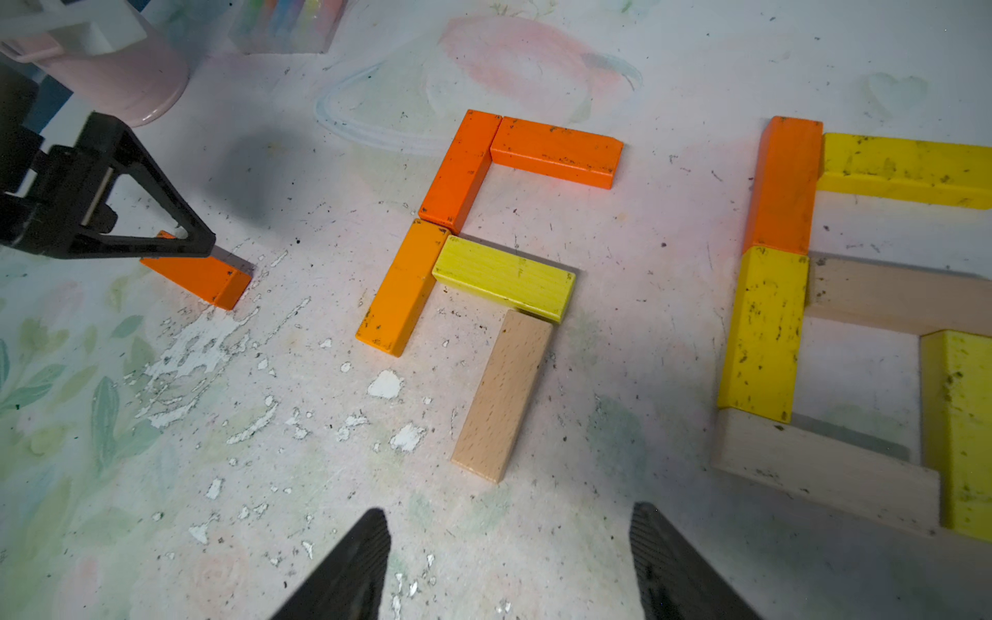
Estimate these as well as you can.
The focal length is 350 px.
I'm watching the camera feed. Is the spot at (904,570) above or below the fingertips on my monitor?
Below
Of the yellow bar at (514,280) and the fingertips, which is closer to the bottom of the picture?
The fingertips
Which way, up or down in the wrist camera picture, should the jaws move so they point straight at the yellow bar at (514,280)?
Up
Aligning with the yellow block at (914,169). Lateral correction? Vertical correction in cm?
Right by 23.6 cm; up by 7.2 cm
